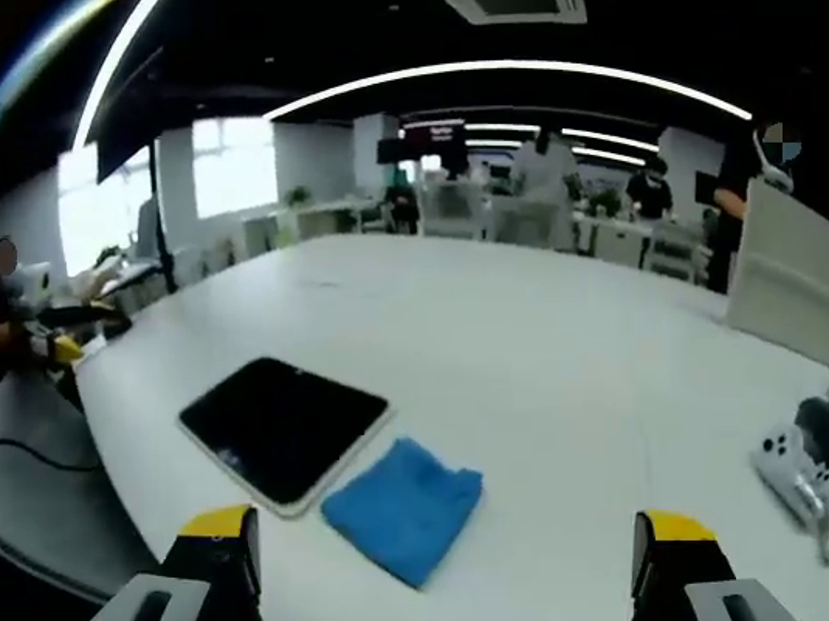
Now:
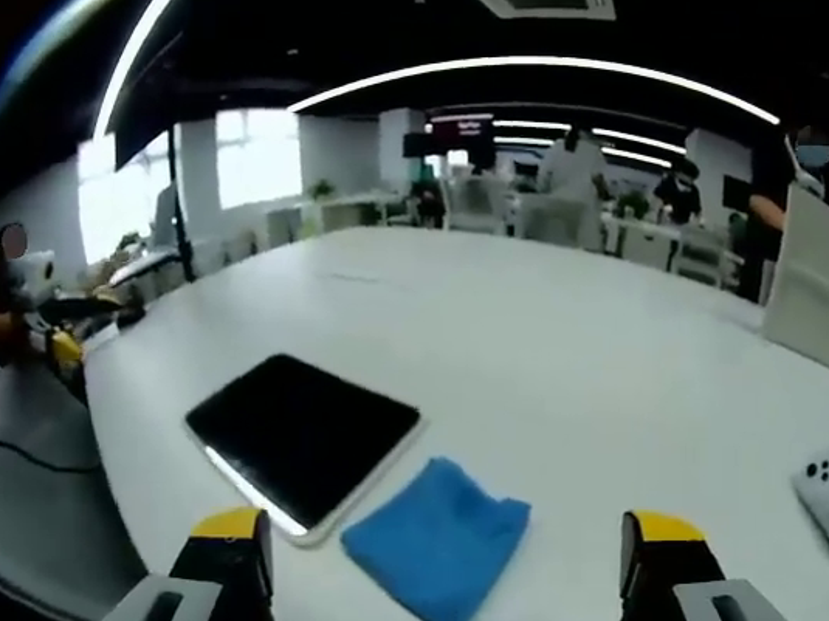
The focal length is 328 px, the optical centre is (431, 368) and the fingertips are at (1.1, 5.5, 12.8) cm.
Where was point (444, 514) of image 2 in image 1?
[409, 485]
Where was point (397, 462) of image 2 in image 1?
[367, 444]
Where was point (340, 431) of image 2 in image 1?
[317, 421]
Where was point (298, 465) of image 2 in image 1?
[281, 451]
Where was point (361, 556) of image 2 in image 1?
[338, 524]
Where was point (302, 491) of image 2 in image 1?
[285, 472]
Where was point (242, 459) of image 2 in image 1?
[231, 449]
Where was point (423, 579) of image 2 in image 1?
[391, 540]
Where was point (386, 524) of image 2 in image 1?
[359, 495]
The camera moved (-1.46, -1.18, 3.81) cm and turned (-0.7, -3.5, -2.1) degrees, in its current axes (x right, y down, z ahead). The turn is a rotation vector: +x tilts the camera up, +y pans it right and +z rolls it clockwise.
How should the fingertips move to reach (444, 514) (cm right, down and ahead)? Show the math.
Match in image 1: (409, 485)
Lens distortion: too large to triangulate
Estimated depth ≈ 20.5 cm
Right of the camera ≈ 0.9 cm
Down from the camera ≈ 9.8 cm
From the fingertips = (right, down, depth) - fingertips = (0.9, 9.8, 20.5) - (1.1, 5.5, 12.8) = (-0.2, 4.3, 7.7) cm
Is that point where the fingertips would close? no
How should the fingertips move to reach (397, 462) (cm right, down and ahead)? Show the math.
Match in image 1: (367, 444)
Lens distortion: small
Corrected for the turn = (367, 444) rotated by (0.7, 3.5, 2.1) degrees = (385, 437)
Disparity in y = 437 - 462 = -25 px
Pixels from centre = 437 - 368 = 69 px
Depth = (focal length * move down - pixels from centre * move ahead) / disparity = (328 * (-1.18) - 69 * 3.81) / (-25) = (-387.04 - 262.89) / (-25) = -649.93 / (-25) = 26.0 cm
Right of the camera ≈ -2.8 cm
Down from the camera ≈ 7.7 cm
From the fingertips = (right, down, depth) - fingertips = (-2.8, 7.7, 26.0) - (1.1, 5.5, 12.8) = (-3.9, 2.2, 13.2) cm
Is that point where the fingertips would close? no
